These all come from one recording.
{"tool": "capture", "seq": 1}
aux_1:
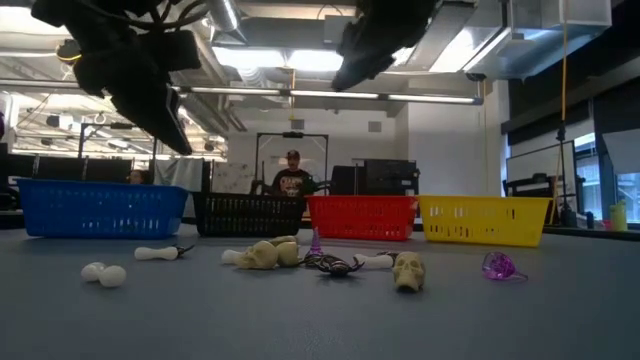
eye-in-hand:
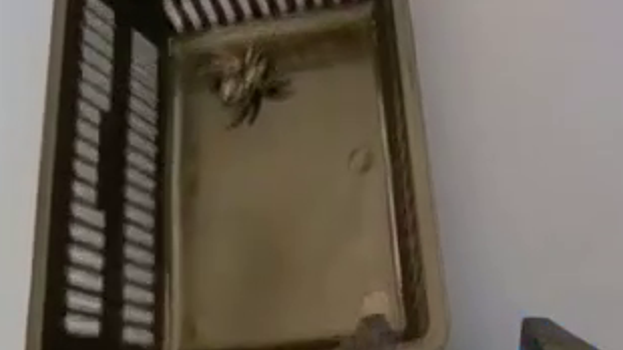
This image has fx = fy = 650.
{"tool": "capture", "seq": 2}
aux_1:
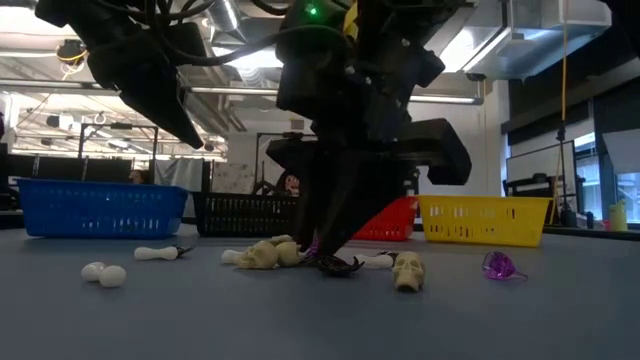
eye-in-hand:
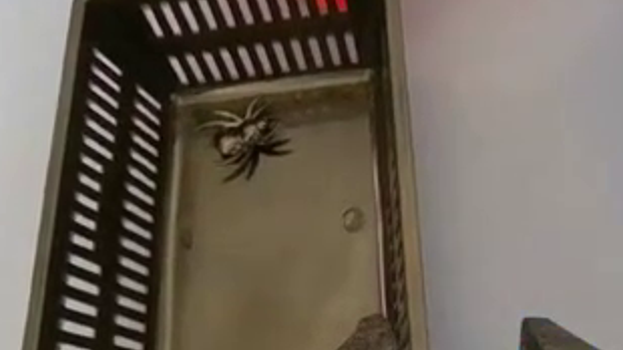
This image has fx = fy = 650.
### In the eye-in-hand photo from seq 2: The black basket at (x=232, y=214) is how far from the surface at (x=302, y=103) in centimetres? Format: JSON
{"estimate_cm": 5.3}

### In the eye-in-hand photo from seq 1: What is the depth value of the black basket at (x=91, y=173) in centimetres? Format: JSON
{"estimate_cm": 21.4}

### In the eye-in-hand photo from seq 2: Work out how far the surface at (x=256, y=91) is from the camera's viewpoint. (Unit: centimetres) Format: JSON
{"estimate_cm": 27.0}

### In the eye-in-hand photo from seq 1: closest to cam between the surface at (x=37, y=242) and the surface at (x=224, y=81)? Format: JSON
{"estimate": "surface at (x=37, y=242)"}

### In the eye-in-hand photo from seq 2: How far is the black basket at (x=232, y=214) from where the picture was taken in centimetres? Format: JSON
{"estimate_cm": 25.1}

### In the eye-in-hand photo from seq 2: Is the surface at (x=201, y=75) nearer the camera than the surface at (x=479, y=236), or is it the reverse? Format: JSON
{"estimate": "surface at (x=479, y=236)"}

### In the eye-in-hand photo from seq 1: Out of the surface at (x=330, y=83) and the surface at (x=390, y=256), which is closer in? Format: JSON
{"estimate": "surface at (x=390, y=256)"}

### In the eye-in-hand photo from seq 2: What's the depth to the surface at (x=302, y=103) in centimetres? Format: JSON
{"estimate_cm": 26.6}

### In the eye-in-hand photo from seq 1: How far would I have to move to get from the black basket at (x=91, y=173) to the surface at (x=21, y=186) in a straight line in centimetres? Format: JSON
{"estimate_cm": 7.1}

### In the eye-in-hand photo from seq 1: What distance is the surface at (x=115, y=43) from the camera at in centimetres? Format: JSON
{"estimate_cm": 24.1}

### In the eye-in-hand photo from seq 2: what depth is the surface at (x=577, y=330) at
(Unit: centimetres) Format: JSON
{"estimate_cm": 20.4}

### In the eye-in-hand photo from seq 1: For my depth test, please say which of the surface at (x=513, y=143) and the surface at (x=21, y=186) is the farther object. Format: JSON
{"estimate": "surface at (x=21, y=186)"}

